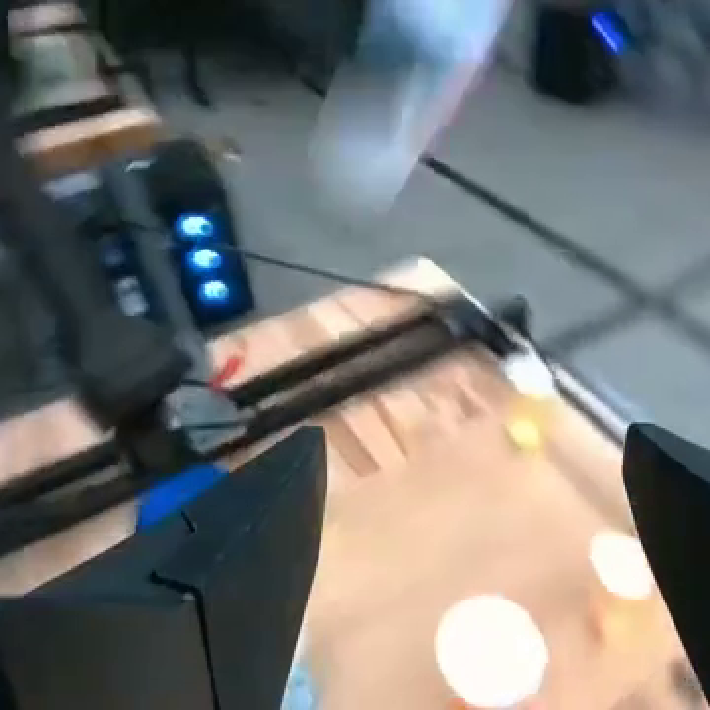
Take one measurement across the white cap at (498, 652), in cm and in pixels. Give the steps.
Real size ~ 4.6 cm
Edge pixels: (436, 652), (547, 652)
Size in the image = 547 - 436 = 111 px
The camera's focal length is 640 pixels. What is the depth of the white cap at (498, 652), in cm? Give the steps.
Distance = focal length * real size / size in the image = 640 * 4.6 / 111 = 26.5 cm
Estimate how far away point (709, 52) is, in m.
3.229
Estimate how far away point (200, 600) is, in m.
0.058
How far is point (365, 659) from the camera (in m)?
0.333
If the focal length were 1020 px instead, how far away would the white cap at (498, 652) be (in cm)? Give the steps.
Distance = focal length * real size / size in the image = 1020 * 4.6 / 111 = 42.3 cm
